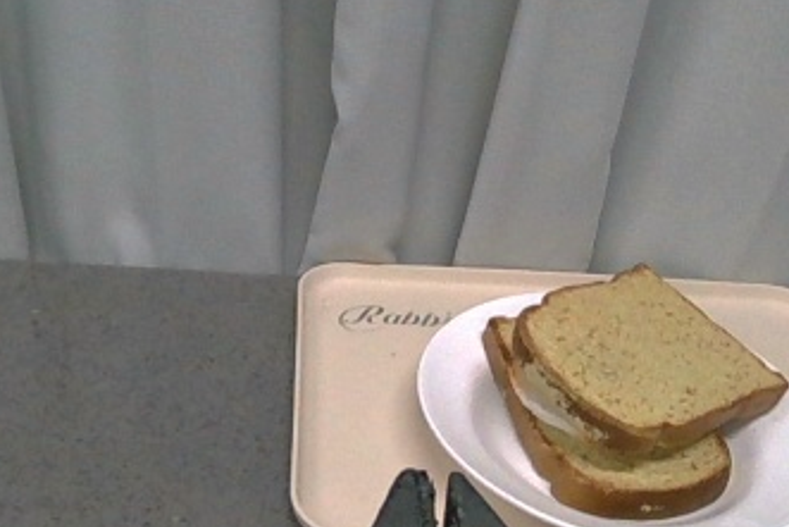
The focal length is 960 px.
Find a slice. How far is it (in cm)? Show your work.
Location: (625, 349)
Edge pixels: (551, 292), (717, 428)
Size in pixels = √((717 - 551)² + (428 - 292)²) = 215 px
Physical size ≈ 11.3 cm
Distance from the camera = focal length · physical size / size in pixels = 960 · 11.3 / 215 = 50.5 cm
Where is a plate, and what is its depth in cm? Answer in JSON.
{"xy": [778, 480], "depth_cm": 49.7}
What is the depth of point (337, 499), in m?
0.494
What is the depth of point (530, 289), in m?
0.683
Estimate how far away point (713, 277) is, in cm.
69.7
